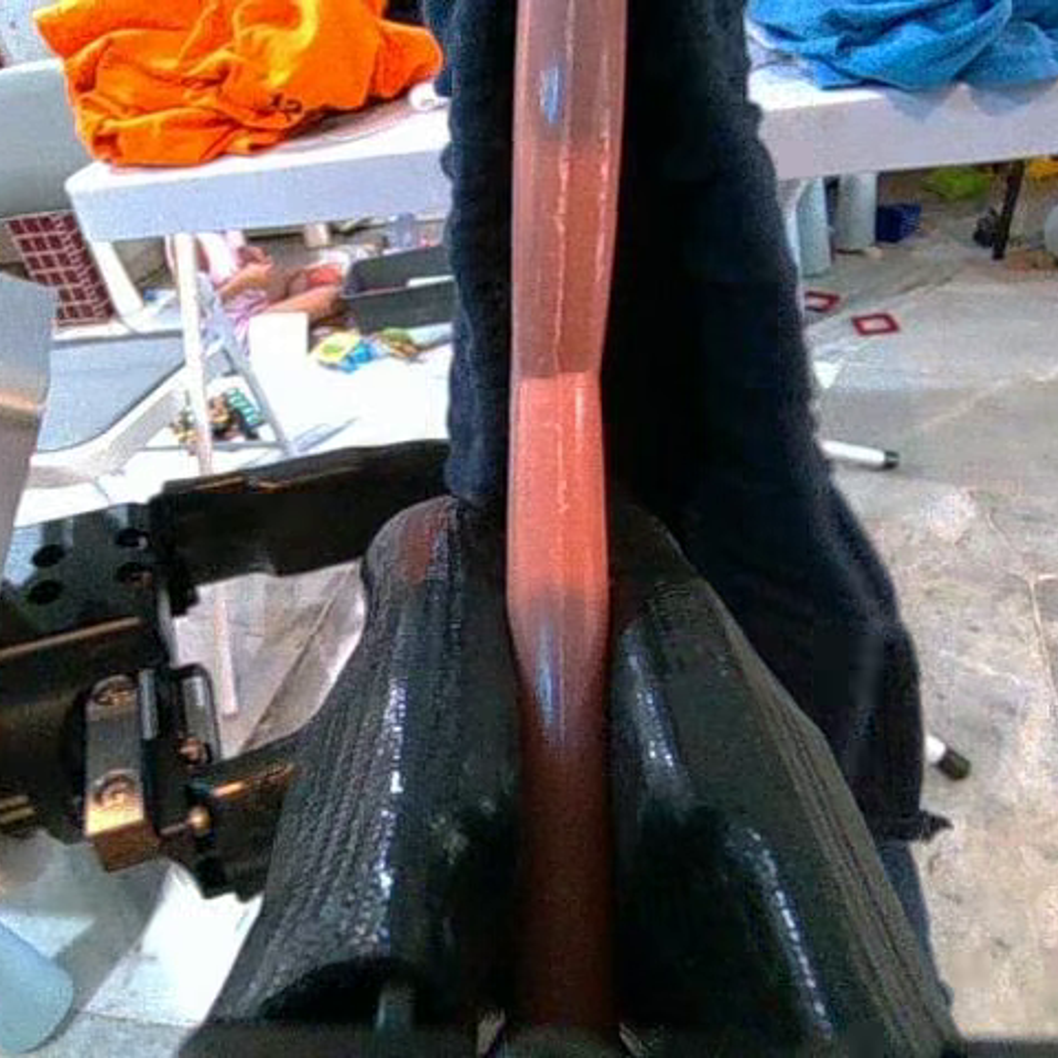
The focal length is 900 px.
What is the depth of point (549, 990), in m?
0.061
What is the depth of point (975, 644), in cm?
104.4
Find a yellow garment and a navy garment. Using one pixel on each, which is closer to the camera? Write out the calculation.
Yellow garment: at (179, 82), depth: about 64.8 cm
Navy garment: at (909, 45), depth: about 45.0 cm
Compare the depths: 45.0 < 64.8
Closer to the camera: navy garment
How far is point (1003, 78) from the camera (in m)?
0.451
